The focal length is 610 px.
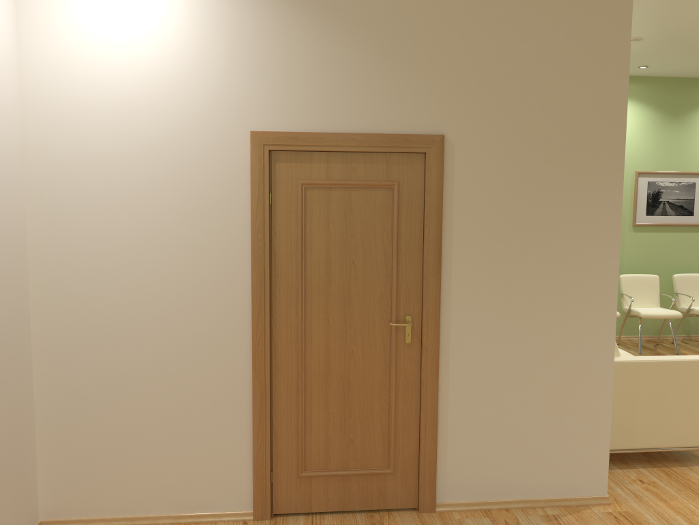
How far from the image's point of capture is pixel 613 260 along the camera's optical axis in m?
3.43

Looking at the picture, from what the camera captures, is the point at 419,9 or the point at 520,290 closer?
the point at 419,9

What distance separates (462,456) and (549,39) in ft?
7.72

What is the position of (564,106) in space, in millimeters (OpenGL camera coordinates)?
(1175, 854, -3313)

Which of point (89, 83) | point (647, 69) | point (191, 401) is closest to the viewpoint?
point (89, 83)

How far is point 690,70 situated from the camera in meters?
7.20

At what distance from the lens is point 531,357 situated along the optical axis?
3437mm

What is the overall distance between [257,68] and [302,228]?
2.81 ft

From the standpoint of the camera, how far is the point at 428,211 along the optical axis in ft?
10.8

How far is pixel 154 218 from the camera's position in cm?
315

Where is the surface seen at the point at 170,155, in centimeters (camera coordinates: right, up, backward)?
(-93, 55, -313)

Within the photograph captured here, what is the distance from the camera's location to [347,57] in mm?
3170

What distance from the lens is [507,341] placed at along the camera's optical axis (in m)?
3.41

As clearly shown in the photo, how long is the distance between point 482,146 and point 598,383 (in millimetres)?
1519

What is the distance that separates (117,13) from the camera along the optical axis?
3033 mm

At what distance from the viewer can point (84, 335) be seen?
317 cm

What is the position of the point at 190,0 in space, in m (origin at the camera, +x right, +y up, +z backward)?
(-0.81, 1.32, -3.06)

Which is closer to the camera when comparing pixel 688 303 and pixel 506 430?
pixel 506 430

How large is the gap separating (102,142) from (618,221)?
282cm

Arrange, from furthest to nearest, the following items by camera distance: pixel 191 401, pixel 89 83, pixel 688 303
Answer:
1. pixel 688 303
2. pixel 191 401
3. pixel 89 83

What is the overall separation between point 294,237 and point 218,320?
602 mm

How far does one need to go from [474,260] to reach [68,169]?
2.19 meters

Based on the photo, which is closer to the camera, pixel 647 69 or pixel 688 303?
pixel 647 69
